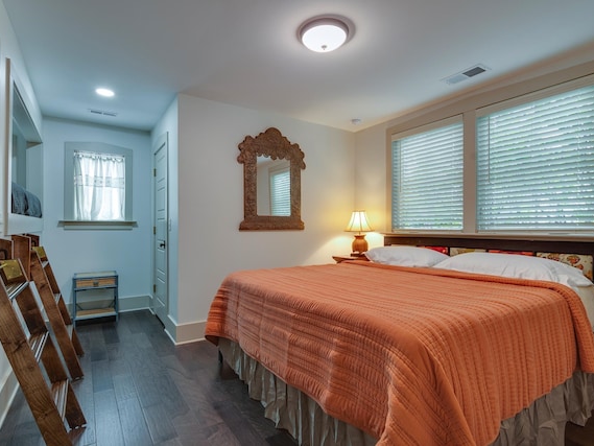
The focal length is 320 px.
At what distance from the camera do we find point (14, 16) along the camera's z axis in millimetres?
2012

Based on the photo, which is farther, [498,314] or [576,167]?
[576,167]

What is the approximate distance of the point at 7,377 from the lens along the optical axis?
6.80 ft

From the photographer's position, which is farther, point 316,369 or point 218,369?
point 218,369

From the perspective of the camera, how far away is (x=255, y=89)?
10.2ft

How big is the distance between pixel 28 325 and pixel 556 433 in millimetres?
2734

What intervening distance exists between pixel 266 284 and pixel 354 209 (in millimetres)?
2719

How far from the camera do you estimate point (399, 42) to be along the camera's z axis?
2.34m

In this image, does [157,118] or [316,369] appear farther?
[157,118]

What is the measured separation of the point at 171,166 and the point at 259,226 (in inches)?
44.6

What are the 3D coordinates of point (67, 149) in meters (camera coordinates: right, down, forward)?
(-2.78, -0.88, 3.85)

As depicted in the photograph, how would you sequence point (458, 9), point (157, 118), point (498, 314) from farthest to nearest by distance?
point (157, 118), point (458, 9), point (498, 314)

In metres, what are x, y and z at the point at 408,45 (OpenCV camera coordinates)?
(0.82, -1.31, 2.39)

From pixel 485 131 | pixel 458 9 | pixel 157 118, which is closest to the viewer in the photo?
pixel 458 9

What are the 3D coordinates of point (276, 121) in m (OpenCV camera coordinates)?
(-0.25, -1.20, 3.83)

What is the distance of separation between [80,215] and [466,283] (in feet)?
13.8

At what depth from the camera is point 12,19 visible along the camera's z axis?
6.69 ft

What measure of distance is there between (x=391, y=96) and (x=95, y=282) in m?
3.89

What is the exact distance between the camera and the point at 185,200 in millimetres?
3201

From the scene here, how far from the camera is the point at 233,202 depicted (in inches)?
138

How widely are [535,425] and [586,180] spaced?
74.2 inches

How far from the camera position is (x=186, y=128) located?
10.5ft

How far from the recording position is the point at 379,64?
267 cm
